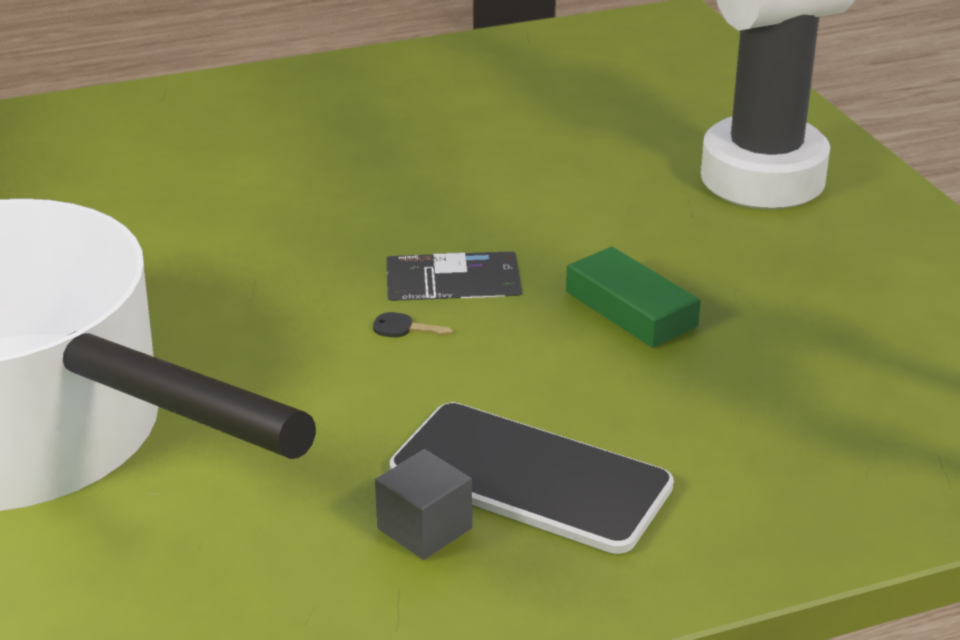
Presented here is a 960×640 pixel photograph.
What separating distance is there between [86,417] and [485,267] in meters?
0.306

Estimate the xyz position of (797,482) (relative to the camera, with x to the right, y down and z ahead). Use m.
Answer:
(0.171, 0.087, 0.853)

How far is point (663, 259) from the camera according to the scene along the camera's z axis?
104.6 centimetres

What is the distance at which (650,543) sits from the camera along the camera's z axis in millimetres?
813

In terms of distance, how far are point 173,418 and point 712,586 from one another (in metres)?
0.322

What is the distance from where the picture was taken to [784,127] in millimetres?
1084

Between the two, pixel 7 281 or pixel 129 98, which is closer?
pixel 7 281

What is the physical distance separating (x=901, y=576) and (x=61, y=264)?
508 millimetres

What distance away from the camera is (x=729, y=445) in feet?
2.889

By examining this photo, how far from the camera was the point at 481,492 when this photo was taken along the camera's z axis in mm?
835

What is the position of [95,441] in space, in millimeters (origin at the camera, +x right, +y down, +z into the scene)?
(-205, 65, 844)

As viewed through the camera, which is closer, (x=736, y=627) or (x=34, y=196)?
(x=736, y=627)

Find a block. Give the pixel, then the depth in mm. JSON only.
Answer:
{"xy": [633, 296], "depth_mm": 968}

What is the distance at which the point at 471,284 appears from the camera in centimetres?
102.0

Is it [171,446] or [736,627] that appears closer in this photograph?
[736,627]

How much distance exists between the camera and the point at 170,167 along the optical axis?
115.7 cm

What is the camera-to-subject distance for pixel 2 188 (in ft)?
3.712

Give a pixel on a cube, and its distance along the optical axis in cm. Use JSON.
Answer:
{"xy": [424, 503], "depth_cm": 78.6}

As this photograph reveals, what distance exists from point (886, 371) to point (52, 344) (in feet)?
1.568
